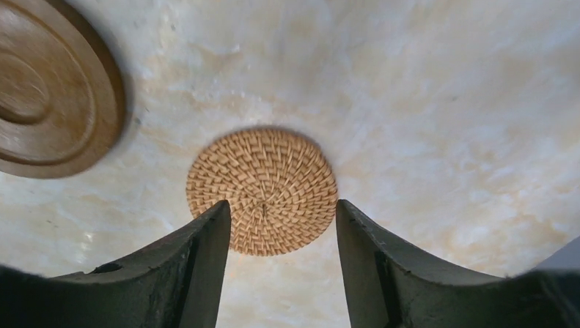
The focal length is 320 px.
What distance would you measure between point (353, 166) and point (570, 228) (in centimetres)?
18.0

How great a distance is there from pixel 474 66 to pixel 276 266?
0.19m

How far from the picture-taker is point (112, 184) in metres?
0.20

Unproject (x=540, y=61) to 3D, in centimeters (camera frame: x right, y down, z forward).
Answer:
(13.7, -5.6, 17.0)

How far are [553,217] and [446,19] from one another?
176 mm

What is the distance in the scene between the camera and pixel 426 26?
160mm

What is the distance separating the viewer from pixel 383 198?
8.50 inches

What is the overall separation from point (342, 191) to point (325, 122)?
0.05 metres

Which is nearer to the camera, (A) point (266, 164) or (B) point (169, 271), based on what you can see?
(B) point (169, 271)

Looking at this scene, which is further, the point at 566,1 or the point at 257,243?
the point at 257,243

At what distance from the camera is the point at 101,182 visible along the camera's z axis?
0.20m

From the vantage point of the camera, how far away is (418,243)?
0.24m

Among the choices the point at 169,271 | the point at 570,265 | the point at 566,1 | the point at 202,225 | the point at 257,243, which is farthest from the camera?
the point at 570,265

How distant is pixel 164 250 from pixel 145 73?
0.387 feet

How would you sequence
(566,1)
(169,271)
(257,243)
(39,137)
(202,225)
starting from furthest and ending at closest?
(257,243) → (39,137) → (566,1) → (202,225) → (169,271)

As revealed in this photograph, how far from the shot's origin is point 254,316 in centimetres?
28.0

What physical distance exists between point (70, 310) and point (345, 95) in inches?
6.25

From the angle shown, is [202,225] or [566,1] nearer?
[202,225]

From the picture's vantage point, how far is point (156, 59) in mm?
165

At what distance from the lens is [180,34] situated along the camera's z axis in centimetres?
15.9

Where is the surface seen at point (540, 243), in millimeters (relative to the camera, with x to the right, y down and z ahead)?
(194, 62, 243)

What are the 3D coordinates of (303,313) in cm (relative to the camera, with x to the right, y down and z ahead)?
(1.2, 13.2, 27.9)

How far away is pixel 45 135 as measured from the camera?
0.17 meters
